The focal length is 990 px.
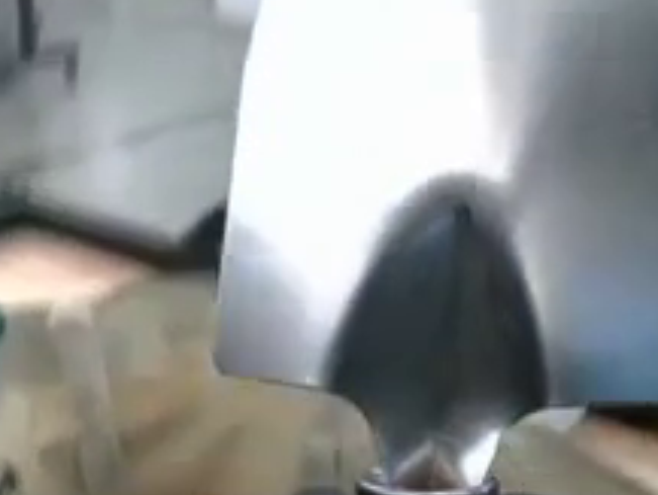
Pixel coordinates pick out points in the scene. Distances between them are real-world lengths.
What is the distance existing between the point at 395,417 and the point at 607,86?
0.125 ft

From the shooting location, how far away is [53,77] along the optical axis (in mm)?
5169

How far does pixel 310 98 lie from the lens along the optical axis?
9.7 cm

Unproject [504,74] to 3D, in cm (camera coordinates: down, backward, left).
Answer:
(-1.6, -9.6, -1.7)

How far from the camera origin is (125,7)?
5236 mm

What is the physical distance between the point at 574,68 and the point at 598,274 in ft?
0.07

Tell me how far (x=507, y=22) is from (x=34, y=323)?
0.17 meters

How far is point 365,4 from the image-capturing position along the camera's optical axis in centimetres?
9.6

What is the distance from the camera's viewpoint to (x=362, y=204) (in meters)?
0.10

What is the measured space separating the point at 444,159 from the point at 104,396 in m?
0.18

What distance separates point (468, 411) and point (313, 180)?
0.088 ft

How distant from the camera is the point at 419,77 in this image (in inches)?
3.76

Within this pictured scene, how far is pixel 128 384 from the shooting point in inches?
10.36

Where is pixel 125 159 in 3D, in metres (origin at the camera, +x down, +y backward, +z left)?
(-0.341, -4.009, 0.811)

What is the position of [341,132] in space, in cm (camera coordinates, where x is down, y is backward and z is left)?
(-1.1, -9.6, -0.1)

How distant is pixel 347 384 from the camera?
9.7 centimetres

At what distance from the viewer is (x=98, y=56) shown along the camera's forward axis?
5.36m
